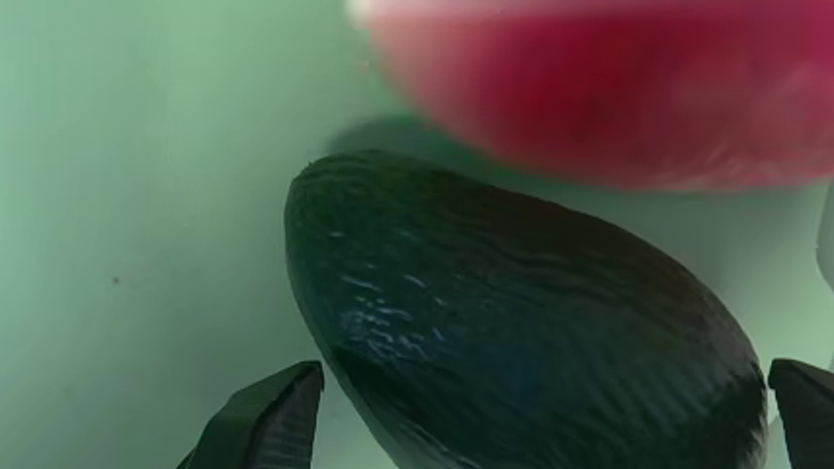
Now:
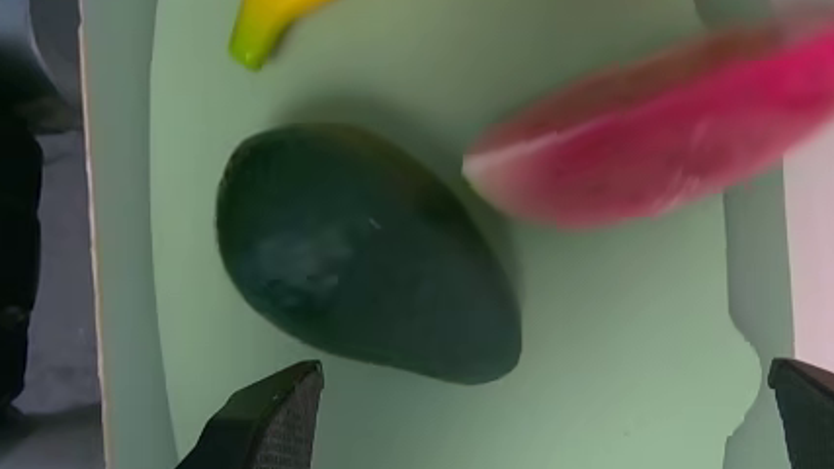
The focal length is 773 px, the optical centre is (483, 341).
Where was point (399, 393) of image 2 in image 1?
hidden
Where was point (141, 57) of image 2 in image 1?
out of view
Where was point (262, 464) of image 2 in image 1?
on the gripper
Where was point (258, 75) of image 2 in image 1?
out of view
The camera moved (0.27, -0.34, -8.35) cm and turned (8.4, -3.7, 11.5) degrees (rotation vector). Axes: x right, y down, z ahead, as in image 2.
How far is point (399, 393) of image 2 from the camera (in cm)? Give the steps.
In image 1: hidden, so can't triangulate
Depth ≈ 24.0 cm
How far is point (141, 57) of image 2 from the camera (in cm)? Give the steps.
In image 1: out of view, so can't triangulate
Depth ≈ 23.1 cm
